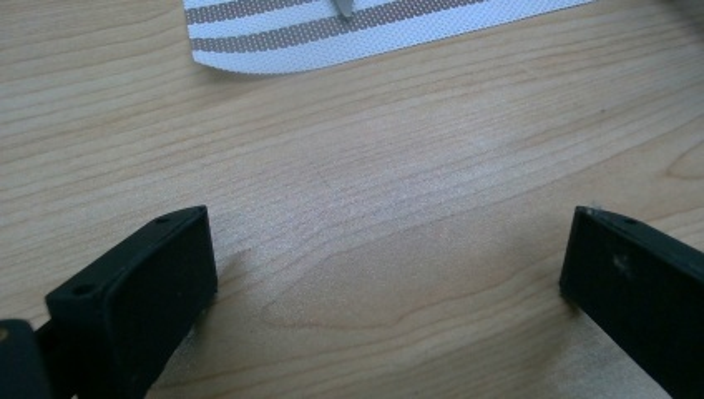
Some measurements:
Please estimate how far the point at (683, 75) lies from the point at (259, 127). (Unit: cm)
It comes to 15.3 centimetres.

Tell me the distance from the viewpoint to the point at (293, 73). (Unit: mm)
It's 129 millimetres away.

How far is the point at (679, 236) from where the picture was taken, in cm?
It's 10.2 centimetres away.

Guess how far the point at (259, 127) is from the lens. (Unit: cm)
The camera is 11.9 centimetres from the point at (259, 127).

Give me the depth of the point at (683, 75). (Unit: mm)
131 millimetres, roughly.

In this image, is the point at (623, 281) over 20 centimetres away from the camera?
No.

